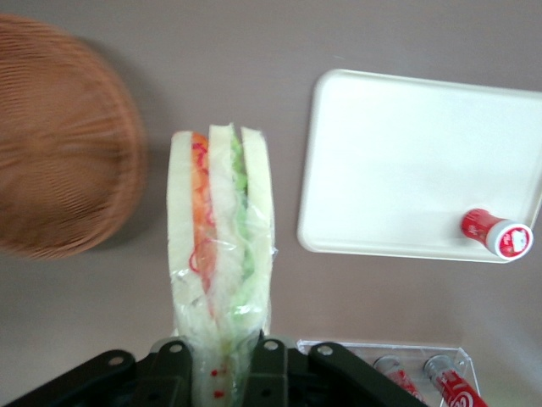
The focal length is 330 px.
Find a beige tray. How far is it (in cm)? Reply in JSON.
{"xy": [406, 161], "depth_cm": 48.6}
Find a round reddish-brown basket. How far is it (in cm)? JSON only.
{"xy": [59, 144], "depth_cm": 43.6}
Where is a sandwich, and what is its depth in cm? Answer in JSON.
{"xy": [221, 246], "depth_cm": 12.6}
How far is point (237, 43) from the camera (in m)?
0.430
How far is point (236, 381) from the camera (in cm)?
11.3
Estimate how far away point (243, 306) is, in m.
0.122
